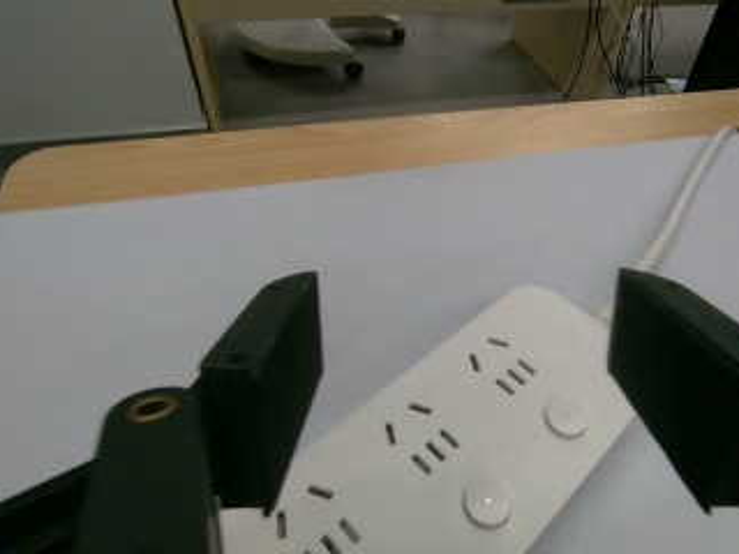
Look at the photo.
(1) Give the depth of the power strip at (467,444) relative to the camera. I need it in mm. Reply in plain English.
Solution: Its depth is about 162 mm.
(2) Estimate the true distance between the spot at pixel (393,165) and the power strip at (467,444). I need it in mm. Reply in plain English.
Solution: Roughly 229 mm.
(3) Check whether the distance from the camera to the spot at pixel (121,439) is below 200 mm. Answer yes or no.
Solution: yes
(4) The spot at pixel (121,439) from the spot at pixel (571,211), distance? I need it in mm. Reply in plain English.
Solution: About 278 mm apart.
(5) The spot at pixel (345,252) is how far from the spot at pixel (465,243)? I need it in mm. Reply in plain English.
Solution: 65 mm
(6) What's the z-distance of the spot at pixel (571,211) from the camera? I need it in mm. Reply in plain English.
Solution: Estimated at 289 mm.
(7) Report the depth value at the spot at pixel (659,38). I need it in mm. Reply in plain English.
Solution: Estimated at 1405 mm.
(8) What's the z-distance of the spot at pixel (345,252) from the camera? I need it in mm. Reply in plain English.
Solution: Around 264 mm.
